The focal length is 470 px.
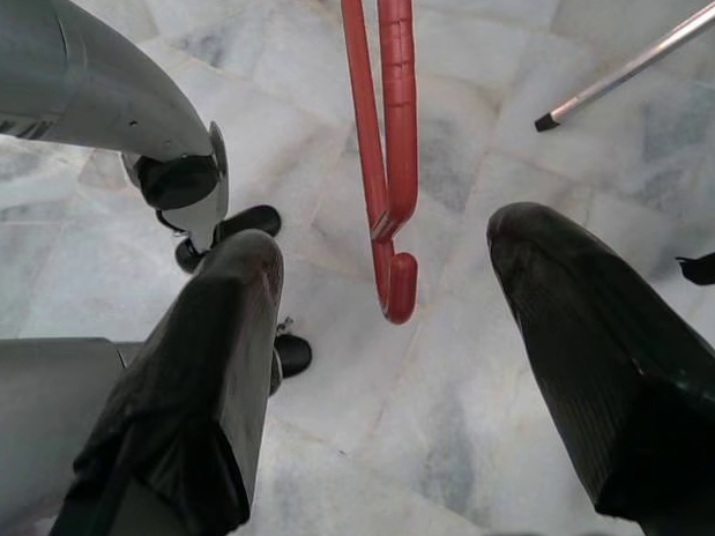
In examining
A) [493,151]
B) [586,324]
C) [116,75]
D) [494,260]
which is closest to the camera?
[586,324]

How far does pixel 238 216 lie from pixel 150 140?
1.246 ft

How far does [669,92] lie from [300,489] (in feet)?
3.080

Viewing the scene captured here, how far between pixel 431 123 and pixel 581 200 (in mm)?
294

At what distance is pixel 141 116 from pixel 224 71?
564 mm

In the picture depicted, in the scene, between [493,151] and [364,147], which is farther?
[493,151]

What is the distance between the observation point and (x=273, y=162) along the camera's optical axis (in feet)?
2.698

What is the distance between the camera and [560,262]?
0.075 meters

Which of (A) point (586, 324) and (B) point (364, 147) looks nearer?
(A) point (586, 324)

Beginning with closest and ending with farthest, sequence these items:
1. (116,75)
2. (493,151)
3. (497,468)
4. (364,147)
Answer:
(364,147) < (116,75) < (497,468) < (493,151)

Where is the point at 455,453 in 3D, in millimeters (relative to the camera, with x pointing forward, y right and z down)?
(725, 154, 290)

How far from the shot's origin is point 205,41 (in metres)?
0.875

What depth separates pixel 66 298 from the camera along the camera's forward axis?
79.9cm

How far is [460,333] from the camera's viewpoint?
2.483 ft

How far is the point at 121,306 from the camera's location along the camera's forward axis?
788mm

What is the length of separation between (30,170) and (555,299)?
102.0 cm

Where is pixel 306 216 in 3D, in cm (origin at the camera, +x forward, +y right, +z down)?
(80.1, -8.8, -8.9)

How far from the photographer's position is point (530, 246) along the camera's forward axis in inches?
3.31

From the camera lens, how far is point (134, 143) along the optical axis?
38.5 centimetres

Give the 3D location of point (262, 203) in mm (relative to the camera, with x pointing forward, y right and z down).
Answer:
(809, -166, -112)

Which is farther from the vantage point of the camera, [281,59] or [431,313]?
[281,59]

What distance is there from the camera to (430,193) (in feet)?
2.636

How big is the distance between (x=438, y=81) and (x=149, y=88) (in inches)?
24.19
